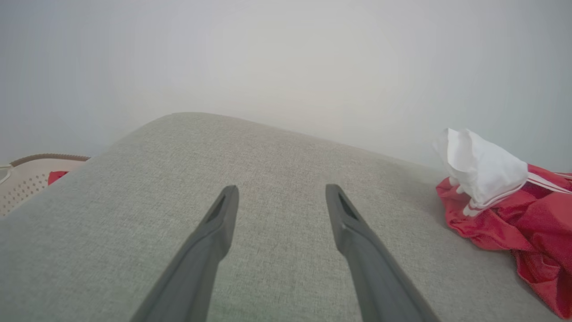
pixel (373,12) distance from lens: 44 centimeters
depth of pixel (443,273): 20 centimeters
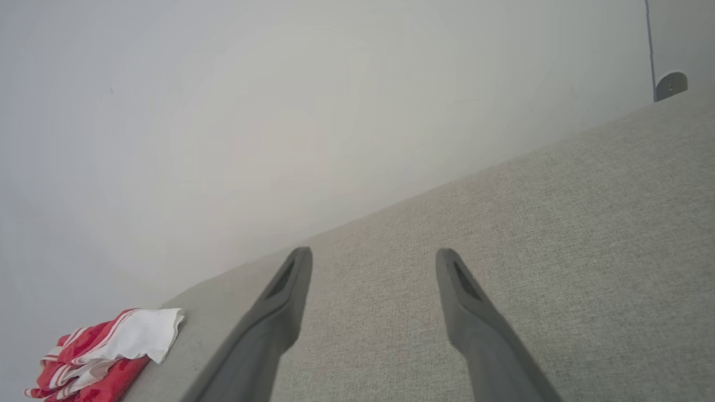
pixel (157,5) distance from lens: 48 centimeters
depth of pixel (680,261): 17 centimeters
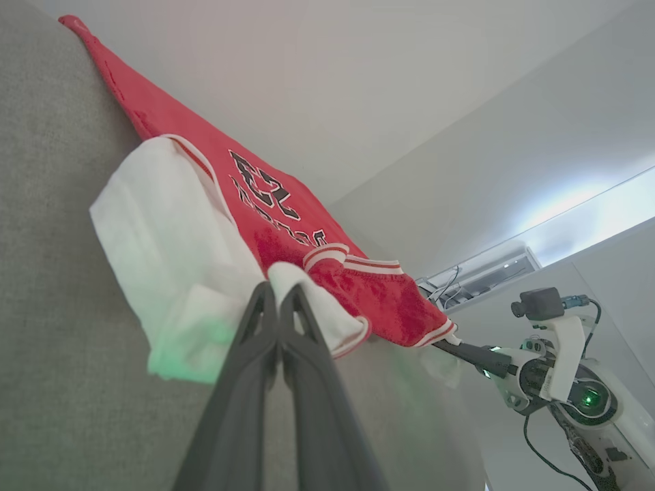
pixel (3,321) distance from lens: 12 centimeters
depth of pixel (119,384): 15 centimeters
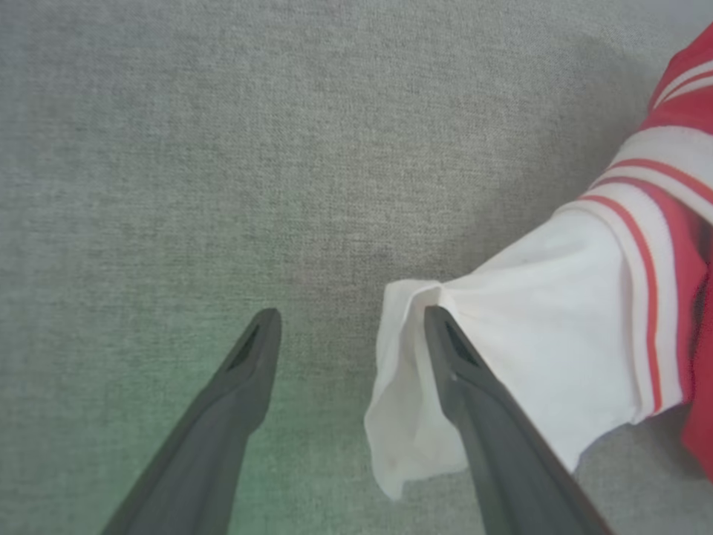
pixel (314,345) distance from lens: 13 centimeters
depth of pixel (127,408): 12 centimeters
